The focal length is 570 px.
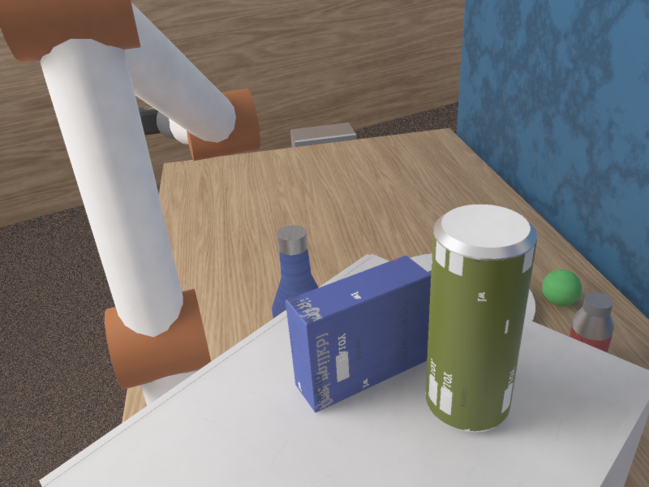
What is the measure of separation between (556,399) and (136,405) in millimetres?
509

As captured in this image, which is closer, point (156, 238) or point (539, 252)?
point (156, 238)

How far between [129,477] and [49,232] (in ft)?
7.902

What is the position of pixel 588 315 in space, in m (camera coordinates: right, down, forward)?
(0.303, 0.082, 0.657)

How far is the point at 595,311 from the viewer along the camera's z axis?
0.648 m

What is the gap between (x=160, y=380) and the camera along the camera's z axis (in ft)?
1.739

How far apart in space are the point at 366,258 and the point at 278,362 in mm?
148

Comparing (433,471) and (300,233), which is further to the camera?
(300,233)

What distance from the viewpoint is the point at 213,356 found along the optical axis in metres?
0.762

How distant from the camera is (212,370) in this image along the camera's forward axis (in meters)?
0.411

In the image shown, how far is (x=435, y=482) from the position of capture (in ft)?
1.063

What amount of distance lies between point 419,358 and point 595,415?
11.4cm

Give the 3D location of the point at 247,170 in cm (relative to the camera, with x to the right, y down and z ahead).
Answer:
(-16.9, -16.0, 126.4)

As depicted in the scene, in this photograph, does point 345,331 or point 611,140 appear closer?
point 345,331

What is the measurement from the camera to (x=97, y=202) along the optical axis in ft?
1.447

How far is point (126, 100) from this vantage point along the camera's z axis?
0.420 meters

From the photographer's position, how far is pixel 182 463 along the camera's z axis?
345mm

